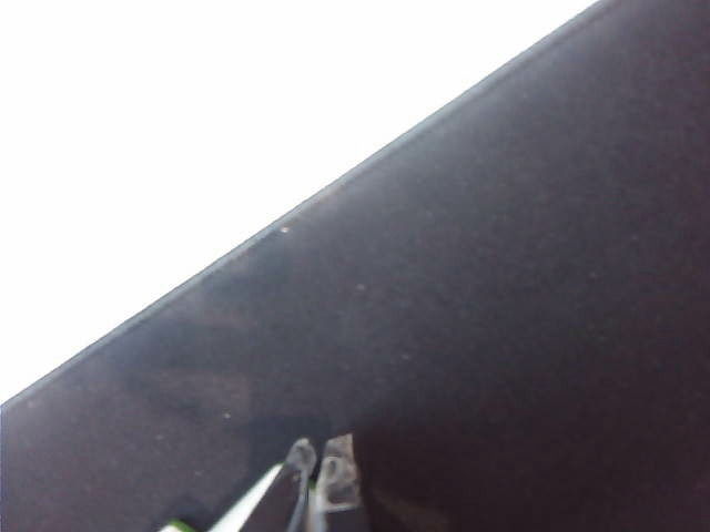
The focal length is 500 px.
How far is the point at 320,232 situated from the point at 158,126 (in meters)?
0.043

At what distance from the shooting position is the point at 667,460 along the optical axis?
0.357 feet

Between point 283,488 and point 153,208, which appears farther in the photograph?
point 153,208

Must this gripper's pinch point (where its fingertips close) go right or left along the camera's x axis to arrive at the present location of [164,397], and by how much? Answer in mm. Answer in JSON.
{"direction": "left", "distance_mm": 39}

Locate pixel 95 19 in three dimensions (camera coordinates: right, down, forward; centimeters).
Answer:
(-5.9, -5.4, 11.0)

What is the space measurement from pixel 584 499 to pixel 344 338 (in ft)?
0.211

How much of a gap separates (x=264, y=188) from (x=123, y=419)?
0.224 ft

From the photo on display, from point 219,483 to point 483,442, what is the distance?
6.5 centimetres

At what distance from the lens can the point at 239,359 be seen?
118 millimetres

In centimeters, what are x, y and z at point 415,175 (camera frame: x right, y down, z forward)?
(1.1, -1.9, 10.5)

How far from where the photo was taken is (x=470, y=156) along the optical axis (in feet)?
0.338

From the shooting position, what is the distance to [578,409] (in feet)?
0.359

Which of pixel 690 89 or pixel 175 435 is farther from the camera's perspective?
pixel 175 435

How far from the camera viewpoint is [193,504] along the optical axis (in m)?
0.128

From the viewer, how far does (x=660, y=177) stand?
99 millimetres

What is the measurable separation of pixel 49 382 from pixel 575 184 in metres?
0.133

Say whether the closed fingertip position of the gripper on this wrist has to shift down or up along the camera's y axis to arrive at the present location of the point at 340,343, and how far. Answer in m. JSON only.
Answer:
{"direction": "up", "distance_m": 0.021}

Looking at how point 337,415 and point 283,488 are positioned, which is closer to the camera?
point 283,488

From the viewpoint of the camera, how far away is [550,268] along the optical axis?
0.105m

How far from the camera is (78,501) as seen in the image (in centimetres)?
13.3

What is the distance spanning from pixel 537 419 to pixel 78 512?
120 millimetres

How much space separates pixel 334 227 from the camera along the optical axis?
110mm

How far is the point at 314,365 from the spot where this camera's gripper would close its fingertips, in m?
0.026

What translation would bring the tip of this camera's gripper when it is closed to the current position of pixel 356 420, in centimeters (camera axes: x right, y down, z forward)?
(0.7, -0.2, 2.2)

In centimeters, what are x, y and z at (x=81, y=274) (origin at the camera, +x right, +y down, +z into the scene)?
(-6.9, 0.2, 12.3)
